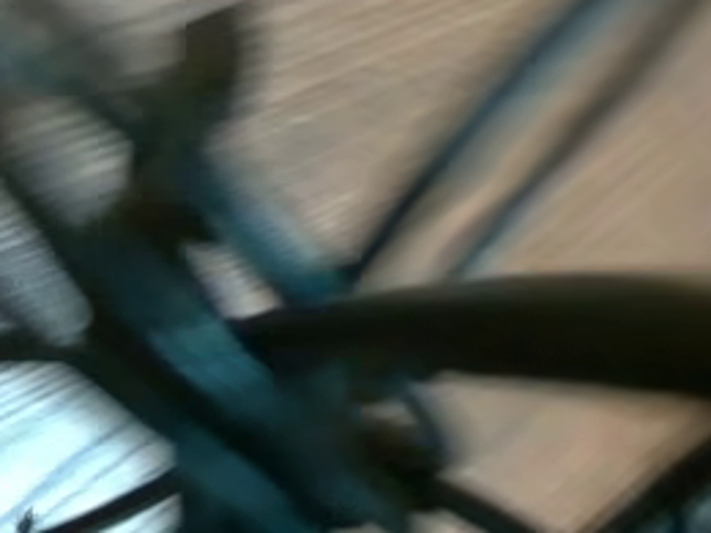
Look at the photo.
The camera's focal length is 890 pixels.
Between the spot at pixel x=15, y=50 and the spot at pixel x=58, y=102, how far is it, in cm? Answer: 1.6 centimeters.
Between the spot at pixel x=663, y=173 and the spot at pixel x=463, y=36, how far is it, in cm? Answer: 12.8 centimeters.
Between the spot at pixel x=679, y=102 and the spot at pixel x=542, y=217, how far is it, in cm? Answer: 8.1 centimeters.
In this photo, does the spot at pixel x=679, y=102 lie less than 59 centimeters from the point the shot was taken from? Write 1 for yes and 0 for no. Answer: 1
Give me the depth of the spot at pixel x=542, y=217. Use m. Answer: 0.334 meters.
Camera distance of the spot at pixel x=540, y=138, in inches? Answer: 12.6 inches.
